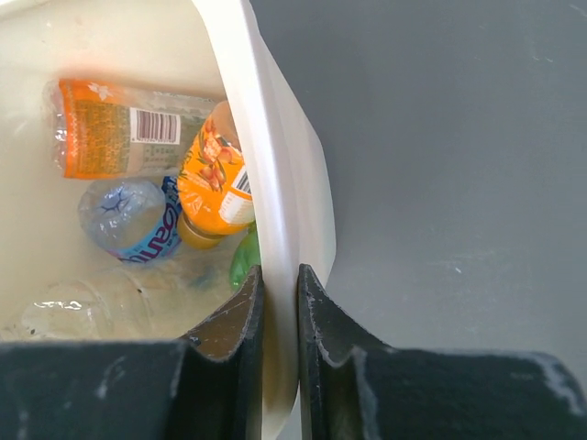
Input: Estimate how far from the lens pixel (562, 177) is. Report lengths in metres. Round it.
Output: 0.33 m
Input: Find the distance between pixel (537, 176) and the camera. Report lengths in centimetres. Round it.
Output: 33 cm
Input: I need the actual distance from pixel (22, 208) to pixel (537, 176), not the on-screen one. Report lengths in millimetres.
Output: 416 mm
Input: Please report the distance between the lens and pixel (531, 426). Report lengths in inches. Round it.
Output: 1 in
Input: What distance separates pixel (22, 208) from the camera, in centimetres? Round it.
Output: 22 cm
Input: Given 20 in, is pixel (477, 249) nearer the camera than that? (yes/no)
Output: yes
